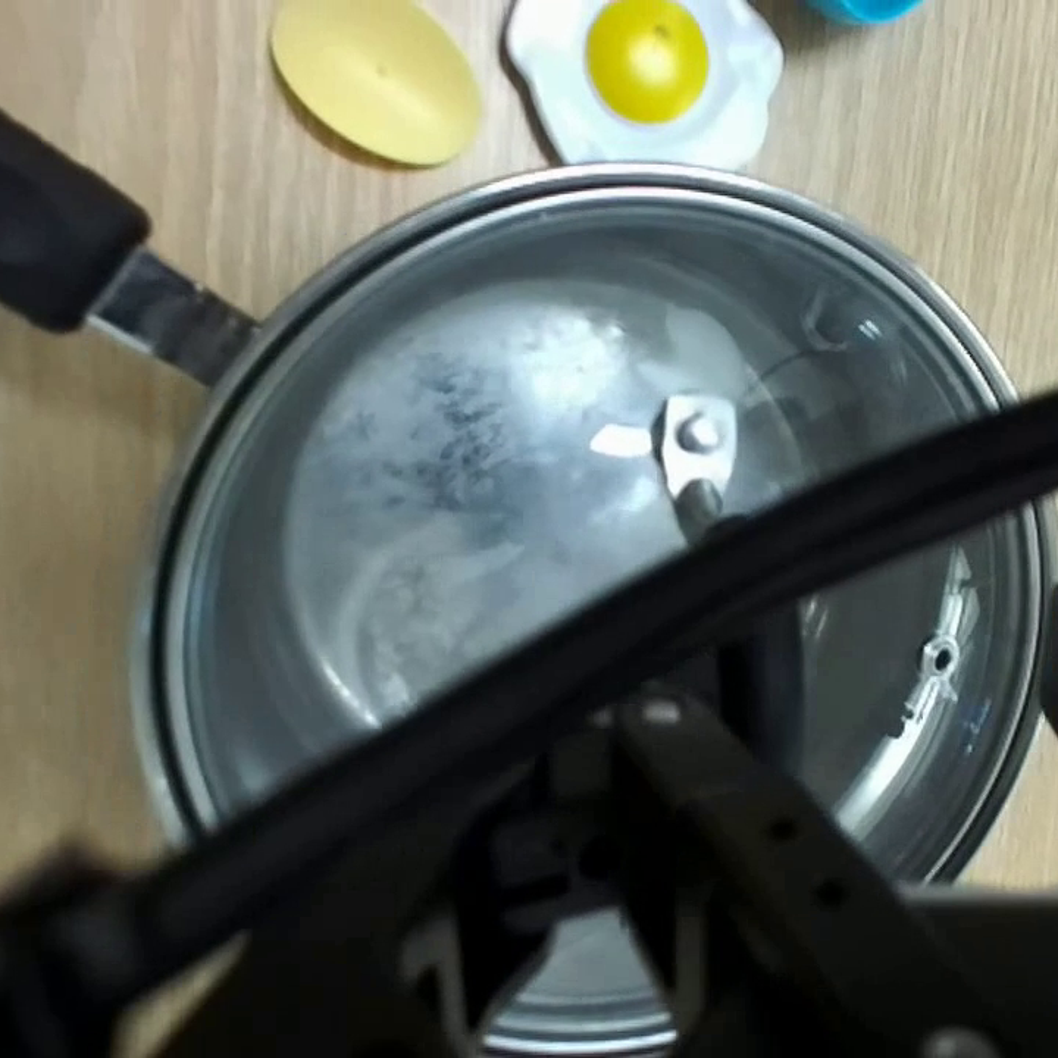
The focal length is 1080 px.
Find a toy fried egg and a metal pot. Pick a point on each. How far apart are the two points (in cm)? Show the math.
Toy fried egg: at (653, 71), depth ≈ 26.8 cm
Metal pot: at (620, 335), depth ≈ 27.4 cm
Difference across the image ≈ 6.5 cm
Depth difference = 27.4 - 26.8 = 0.6 cm
Total distance = √(difference across the image² + depth difference²) = √(6.5² + 0.6²) = 6.5 cm
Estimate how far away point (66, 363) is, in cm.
24.8
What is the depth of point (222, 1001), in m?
0.083
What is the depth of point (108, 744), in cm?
26.7
